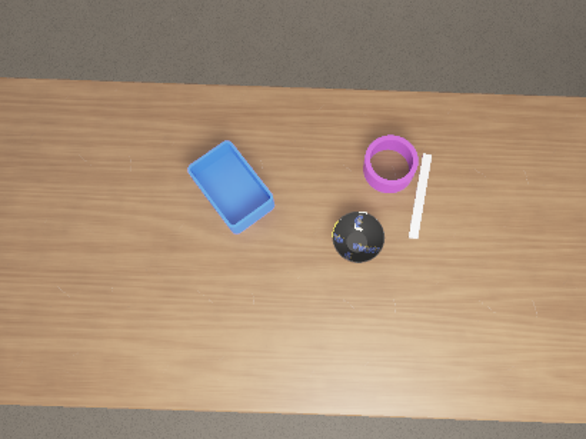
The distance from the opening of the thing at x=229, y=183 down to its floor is 0.044 m.
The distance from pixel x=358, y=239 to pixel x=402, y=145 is 0.187 m.
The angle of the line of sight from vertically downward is 15 deg.
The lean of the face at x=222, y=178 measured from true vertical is 90 deg.
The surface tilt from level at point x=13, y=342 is 0 deg.
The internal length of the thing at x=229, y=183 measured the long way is 0.131 m.
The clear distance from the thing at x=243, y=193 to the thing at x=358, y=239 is 0.116 m.
